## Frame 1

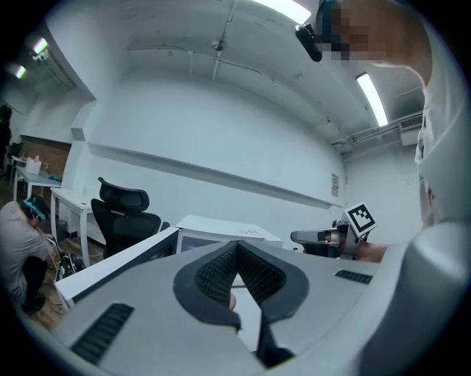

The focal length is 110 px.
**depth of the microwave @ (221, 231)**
0.42 m

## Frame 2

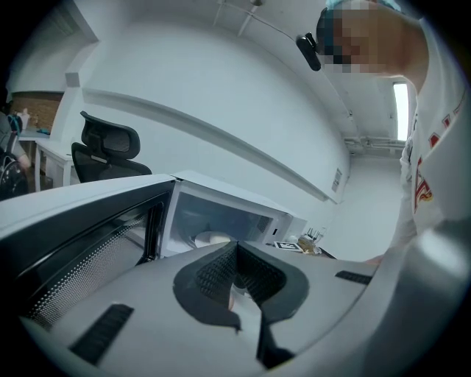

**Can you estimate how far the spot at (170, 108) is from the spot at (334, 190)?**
3.42 m

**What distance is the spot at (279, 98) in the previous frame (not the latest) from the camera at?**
1.65 m

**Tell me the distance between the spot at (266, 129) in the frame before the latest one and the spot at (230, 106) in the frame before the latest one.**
0.67 m

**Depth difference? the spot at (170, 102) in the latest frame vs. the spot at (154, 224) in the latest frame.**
0.68 m

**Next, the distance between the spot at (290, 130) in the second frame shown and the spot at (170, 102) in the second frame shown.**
1.55 m

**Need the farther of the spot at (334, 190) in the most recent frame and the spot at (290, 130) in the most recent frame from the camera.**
The spot at (334, 190) in the most recent frame

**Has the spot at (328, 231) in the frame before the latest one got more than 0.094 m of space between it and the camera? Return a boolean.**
True

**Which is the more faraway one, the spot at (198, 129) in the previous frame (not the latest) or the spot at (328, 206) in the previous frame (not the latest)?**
The spot at (328, 206) in the previous frame (not the latest)

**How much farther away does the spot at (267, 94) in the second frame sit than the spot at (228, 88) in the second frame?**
0.16 m

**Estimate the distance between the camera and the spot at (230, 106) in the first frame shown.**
1.49 m

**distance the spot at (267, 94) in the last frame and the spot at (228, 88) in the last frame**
0.54 m

